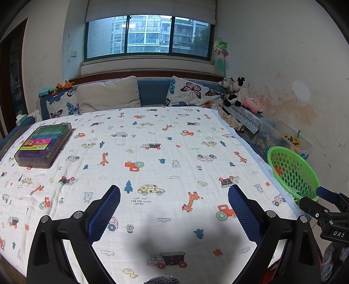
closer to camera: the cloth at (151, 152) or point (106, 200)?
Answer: point (106, 200)
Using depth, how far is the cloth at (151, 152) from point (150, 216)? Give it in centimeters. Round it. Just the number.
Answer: 18
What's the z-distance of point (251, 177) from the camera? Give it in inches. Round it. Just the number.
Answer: 12
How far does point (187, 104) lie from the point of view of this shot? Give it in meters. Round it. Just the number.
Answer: 1.25
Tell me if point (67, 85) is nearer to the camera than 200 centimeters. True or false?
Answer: true
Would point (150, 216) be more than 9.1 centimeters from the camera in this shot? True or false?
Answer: true
